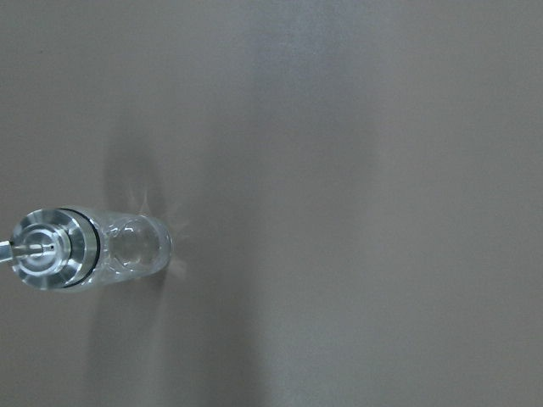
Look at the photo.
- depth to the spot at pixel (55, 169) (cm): 41.9
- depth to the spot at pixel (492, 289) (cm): 40.1
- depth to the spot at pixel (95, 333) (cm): 40.6
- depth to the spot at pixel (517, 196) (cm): 40.7
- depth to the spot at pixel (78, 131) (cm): 42.2
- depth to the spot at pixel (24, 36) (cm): 43.1
